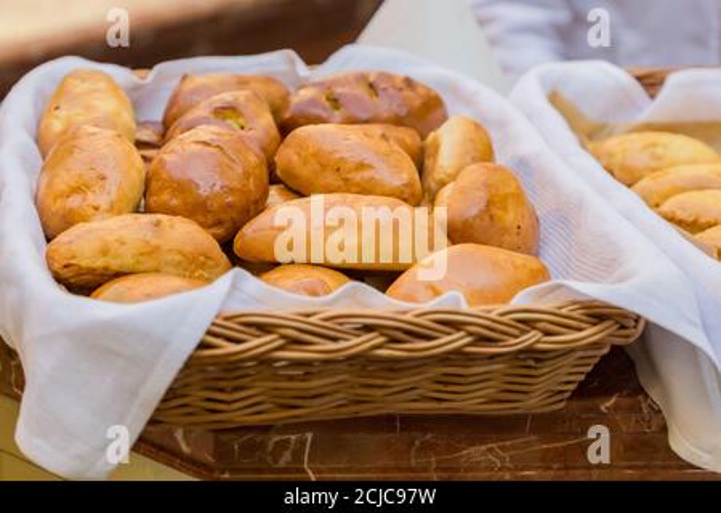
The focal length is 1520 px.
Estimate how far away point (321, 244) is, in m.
0.874
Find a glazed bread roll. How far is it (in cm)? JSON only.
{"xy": [340, 233], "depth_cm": 87.9}
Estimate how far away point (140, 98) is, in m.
1.101
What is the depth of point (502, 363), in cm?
81.6
